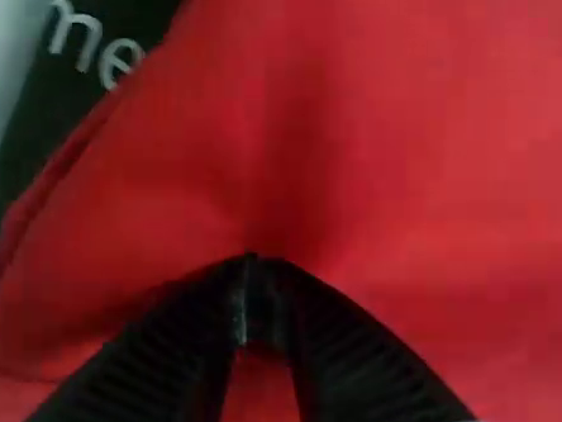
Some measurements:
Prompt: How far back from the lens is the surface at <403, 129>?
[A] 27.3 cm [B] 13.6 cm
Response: B

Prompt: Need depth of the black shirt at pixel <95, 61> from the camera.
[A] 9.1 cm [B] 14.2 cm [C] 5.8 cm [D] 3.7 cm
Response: B

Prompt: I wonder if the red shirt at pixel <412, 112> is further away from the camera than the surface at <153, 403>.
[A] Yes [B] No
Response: A

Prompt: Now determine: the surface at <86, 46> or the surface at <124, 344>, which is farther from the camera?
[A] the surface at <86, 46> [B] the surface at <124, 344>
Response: A

